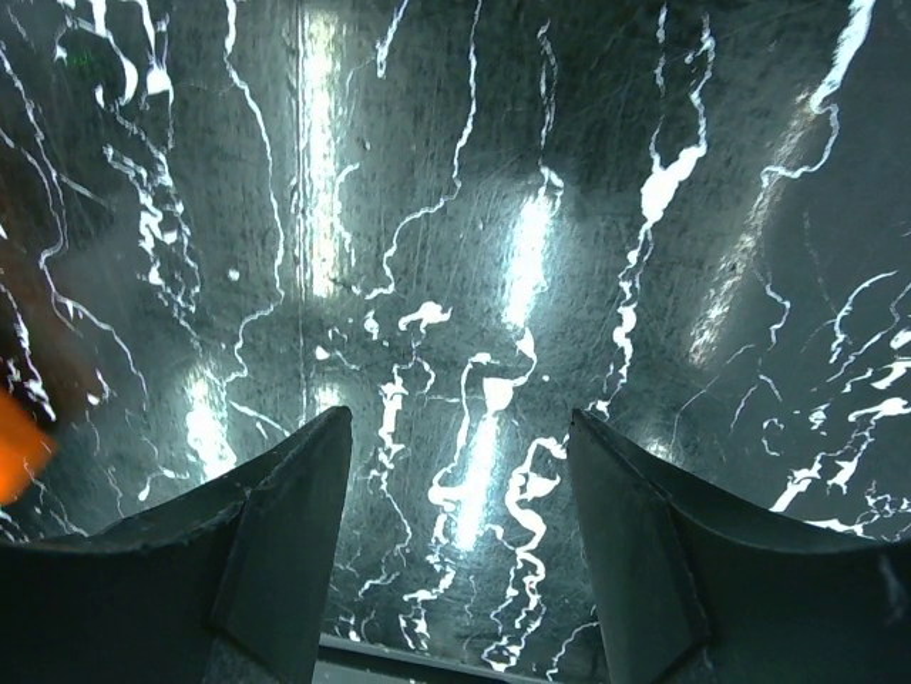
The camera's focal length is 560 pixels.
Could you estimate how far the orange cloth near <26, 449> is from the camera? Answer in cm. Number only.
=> 29.4
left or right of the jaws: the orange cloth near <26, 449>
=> left
